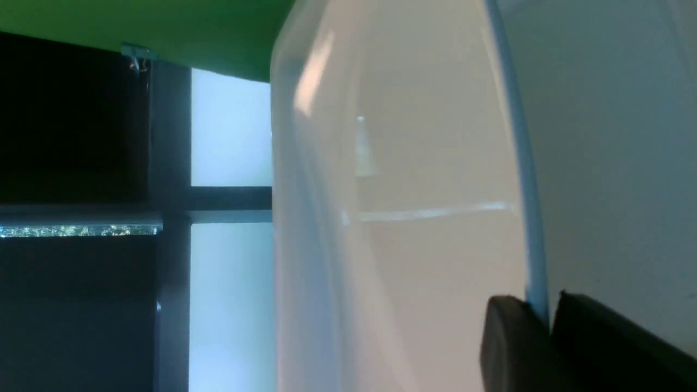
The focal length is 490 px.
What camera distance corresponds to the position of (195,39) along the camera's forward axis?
0.43 meters

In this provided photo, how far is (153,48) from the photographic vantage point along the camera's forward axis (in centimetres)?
44.7

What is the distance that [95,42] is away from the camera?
43.9 centimetres

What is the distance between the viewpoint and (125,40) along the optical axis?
17.06 inches
